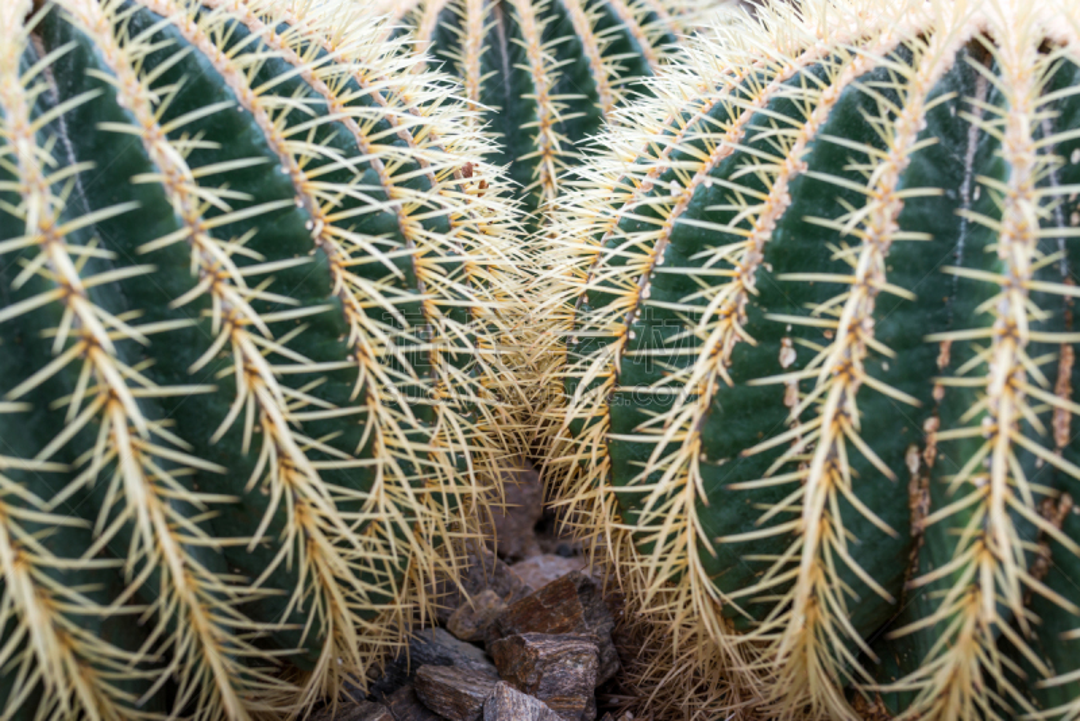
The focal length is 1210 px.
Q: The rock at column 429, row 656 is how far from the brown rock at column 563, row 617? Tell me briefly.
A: Roughly 6.9 centimeters.
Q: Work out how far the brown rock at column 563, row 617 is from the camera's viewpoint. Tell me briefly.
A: Its depth is about 60.0 centimeters.
